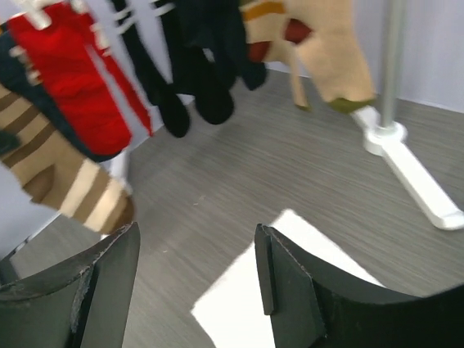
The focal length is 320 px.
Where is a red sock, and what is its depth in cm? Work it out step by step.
Pixel: (56, 48)
Endpoints: (45, 28), (108, 154)
Apparent size = sqrt((108 - 45)**2 + (154 - 28)**2) = 141 px
True size ~ 20.6 cm
Distance from the camera = focal length * true size / apparent size = 320 * 20.6 / 141 = 46.8 cm
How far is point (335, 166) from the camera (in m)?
0.530
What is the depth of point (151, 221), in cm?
58.1
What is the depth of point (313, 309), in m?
0.079
